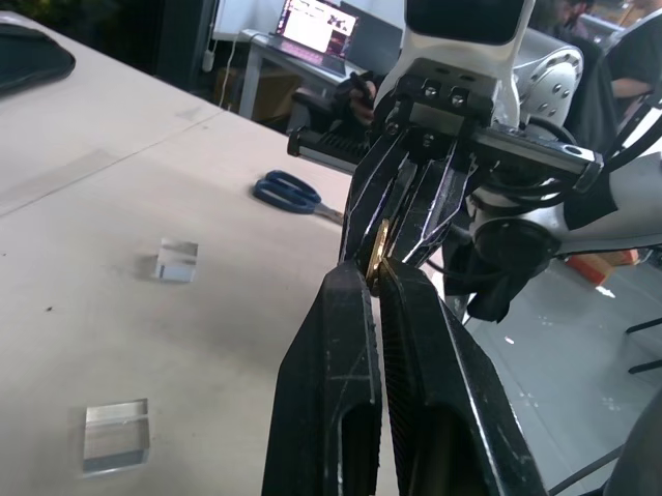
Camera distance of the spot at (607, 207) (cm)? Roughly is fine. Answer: 29
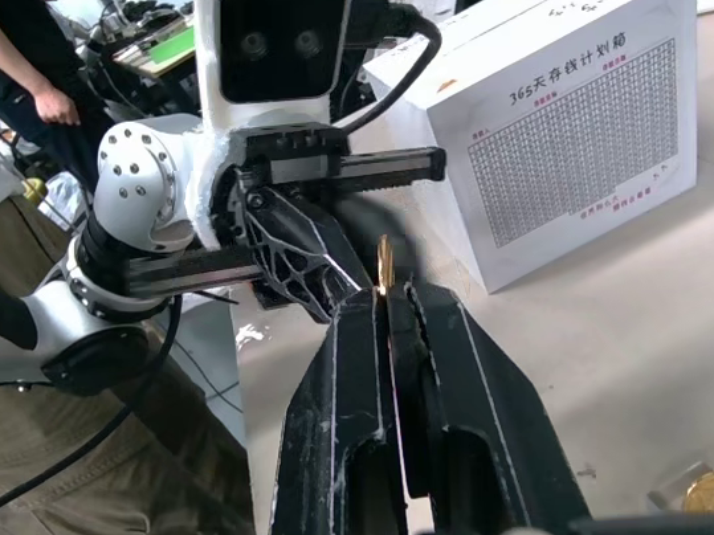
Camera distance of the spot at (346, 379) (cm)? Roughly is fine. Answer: 7
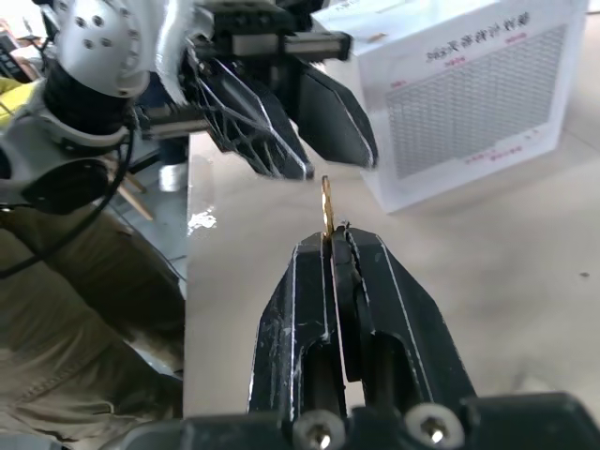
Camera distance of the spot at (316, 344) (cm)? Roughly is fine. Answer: 6
